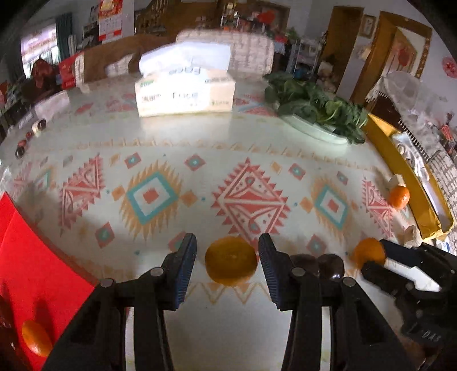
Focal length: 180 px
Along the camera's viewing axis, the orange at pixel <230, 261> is 96 mm out.
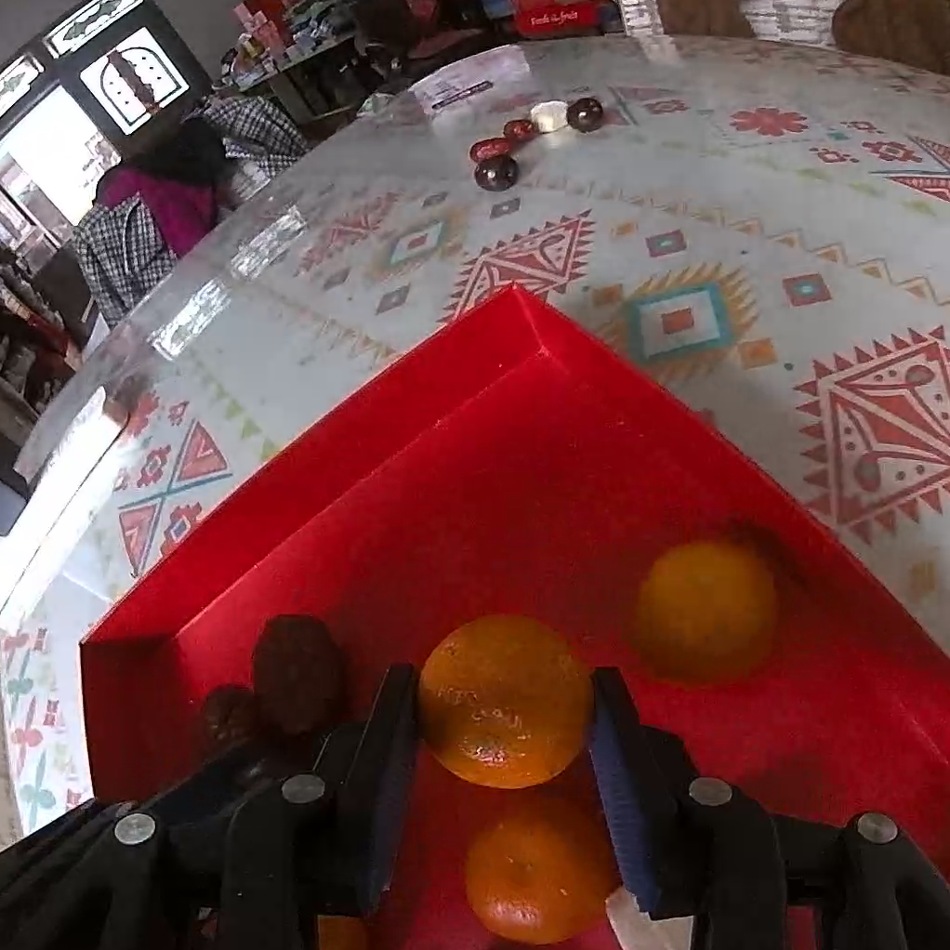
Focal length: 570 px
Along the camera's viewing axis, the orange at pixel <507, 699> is 99 mm out.
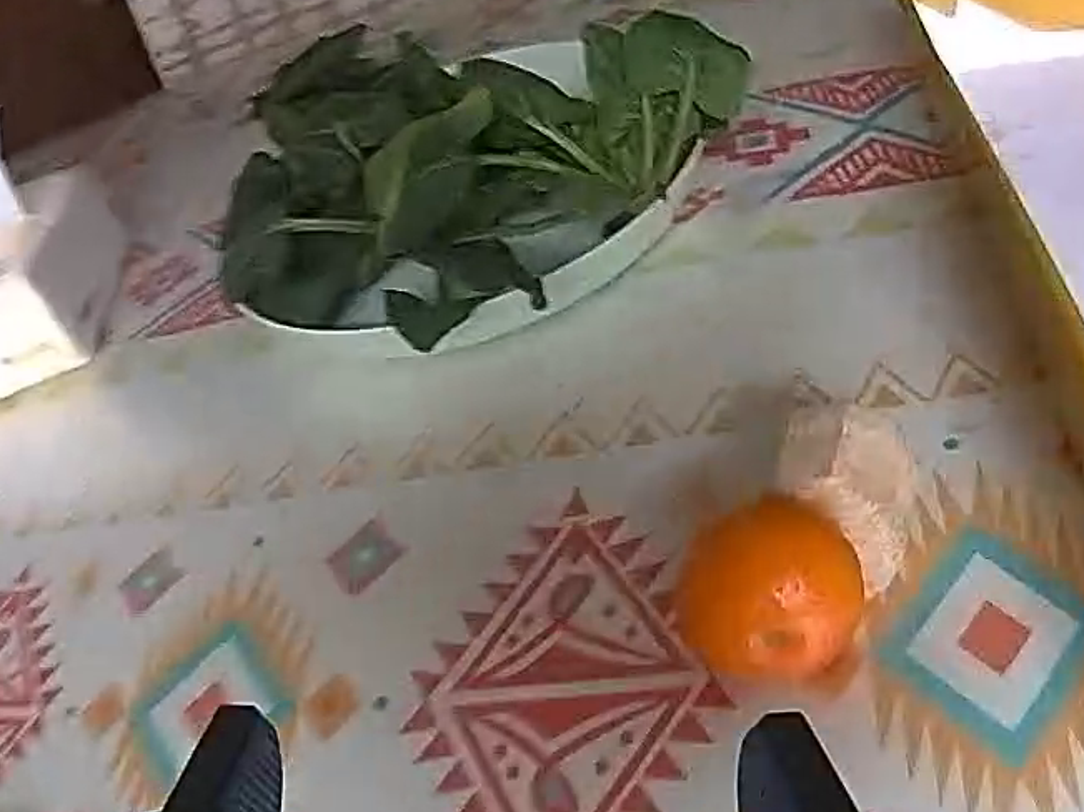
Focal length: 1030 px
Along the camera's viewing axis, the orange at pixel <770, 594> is 182 mm out.
